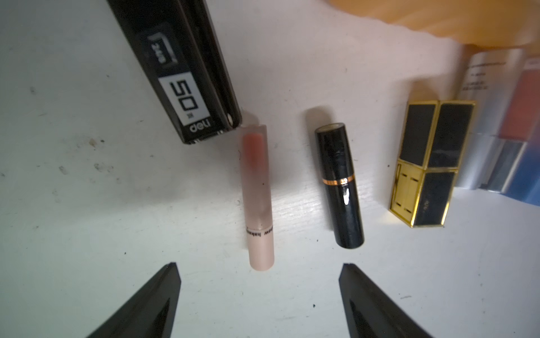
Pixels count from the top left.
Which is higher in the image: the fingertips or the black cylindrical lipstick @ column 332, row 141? the black cylindrical lipstick @ column 332, row 141
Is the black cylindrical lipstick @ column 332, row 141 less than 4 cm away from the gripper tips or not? nope
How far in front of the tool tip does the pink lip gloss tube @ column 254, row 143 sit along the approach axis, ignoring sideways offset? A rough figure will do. 4 cm
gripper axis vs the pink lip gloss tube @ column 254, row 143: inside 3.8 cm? nope
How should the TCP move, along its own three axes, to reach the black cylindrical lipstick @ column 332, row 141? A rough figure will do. right: 4 cm, then up: 5 cm, then forward: 4 cm
